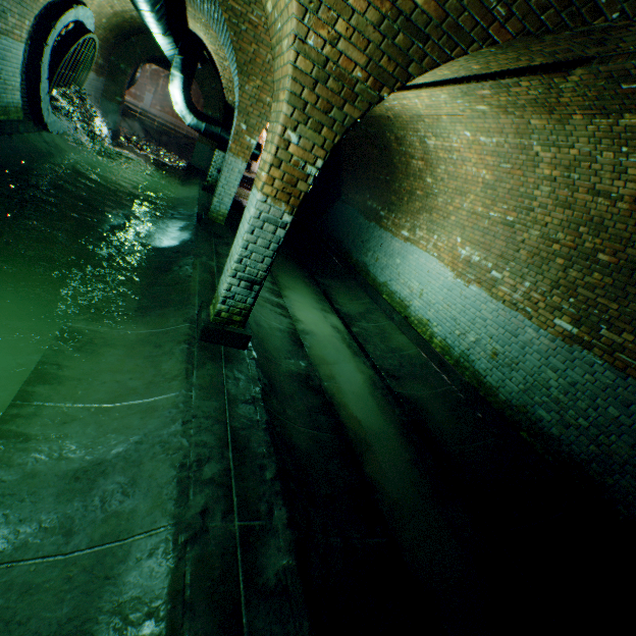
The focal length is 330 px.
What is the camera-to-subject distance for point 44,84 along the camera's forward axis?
809 cm

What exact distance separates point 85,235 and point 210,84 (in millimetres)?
12204

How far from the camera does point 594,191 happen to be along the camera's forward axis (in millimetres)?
4558

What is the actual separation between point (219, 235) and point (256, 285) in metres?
4.81

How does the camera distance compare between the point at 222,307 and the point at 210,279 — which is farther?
the point at 210,279

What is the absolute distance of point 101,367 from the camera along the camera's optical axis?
132 inches

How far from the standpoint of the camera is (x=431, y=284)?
7.84 metres

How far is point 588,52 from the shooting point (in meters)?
3.03

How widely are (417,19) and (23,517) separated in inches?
177

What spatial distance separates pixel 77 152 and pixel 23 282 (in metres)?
8.28

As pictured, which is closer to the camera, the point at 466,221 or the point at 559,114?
the point at 559,114

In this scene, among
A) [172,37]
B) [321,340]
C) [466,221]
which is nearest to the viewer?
[321,340]

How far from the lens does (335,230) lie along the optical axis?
13168 mm

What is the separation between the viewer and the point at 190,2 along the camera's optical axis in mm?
7405

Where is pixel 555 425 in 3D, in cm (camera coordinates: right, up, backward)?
(359, -162, -491)

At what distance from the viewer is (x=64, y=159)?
348 inches

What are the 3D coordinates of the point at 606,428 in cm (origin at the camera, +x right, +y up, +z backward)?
(390, -149, -439)

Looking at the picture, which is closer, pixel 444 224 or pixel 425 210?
pixel 444 224

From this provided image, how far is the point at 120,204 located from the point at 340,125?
7.41 meters

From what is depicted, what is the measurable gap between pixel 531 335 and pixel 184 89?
38.9 ft

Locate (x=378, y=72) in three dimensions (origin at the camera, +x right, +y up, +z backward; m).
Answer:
(0.54, 2.17, -2.87)

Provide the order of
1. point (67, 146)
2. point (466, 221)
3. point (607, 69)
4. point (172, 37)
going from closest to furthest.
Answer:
point (607, 69)
point (466, 221)
point (172, 37)
point (67, 146)

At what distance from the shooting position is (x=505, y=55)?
3.54m
